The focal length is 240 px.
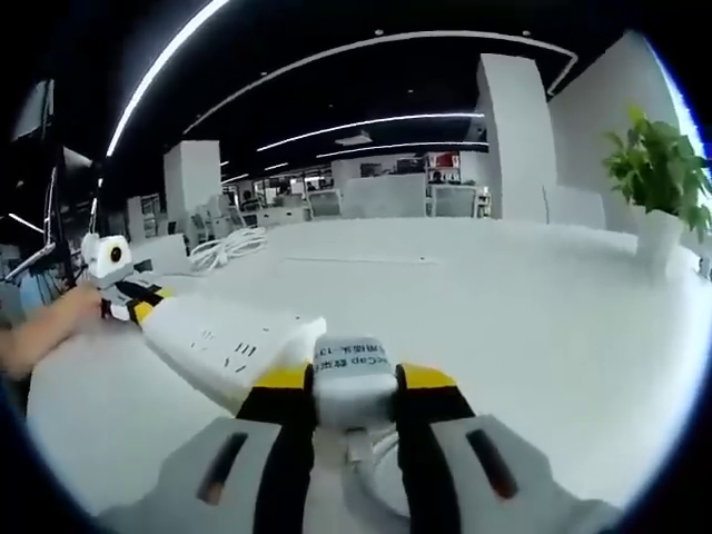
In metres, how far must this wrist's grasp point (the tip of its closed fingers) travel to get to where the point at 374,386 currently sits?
0.041

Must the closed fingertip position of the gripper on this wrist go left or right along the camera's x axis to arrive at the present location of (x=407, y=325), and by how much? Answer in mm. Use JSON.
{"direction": "right", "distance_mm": 35}

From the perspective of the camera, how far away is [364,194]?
125.4 centimetres

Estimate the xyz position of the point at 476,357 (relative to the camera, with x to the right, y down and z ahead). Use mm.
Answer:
(88, 66, 144)

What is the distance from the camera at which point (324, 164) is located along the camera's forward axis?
4.819 metres

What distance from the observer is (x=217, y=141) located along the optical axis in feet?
12.497

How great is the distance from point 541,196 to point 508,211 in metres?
0.429

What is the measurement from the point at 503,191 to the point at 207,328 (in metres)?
2.564

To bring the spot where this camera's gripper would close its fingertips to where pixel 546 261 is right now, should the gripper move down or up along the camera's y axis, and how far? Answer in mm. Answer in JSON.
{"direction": "up", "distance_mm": 61}

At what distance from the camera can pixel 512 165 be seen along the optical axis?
182.8 cm

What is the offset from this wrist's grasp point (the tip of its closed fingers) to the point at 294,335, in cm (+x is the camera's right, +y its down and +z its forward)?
(-5.2, -0.9, 2.1)

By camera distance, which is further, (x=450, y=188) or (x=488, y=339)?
(x=450, y=188)

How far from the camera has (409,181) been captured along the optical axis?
1125 millimetres

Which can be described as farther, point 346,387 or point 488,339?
point 488,339

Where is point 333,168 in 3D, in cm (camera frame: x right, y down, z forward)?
(-47.5, -211.1, 480.8)

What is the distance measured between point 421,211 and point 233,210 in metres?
3.316

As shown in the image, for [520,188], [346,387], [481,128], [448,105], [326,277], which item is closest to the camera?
[346,387]

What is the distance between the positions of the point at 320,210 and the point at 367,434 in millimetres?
2586

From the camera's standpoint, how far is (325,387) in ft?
0.288

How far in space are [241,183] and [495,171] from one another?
208.92 inches

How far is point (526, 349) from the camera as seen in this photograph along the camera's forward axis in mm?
136

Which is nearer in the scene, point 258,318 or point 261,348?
point 261,348

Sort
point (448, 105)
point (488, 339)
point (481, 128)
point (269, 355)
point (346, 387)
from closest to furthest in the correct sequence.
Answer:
point (346, 387)
point (269, 355)
point (488, 339)
point (448, 105)
point (481, 128)

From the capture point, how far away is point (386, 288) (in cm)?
28.3

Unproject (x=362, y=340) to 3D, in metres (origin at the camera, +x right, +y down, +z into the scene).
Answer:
(0.004, 0.039, 0.118)

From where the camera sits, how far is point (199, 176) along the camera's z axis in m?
3.586

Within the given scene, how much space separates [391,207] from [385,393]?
1.190m
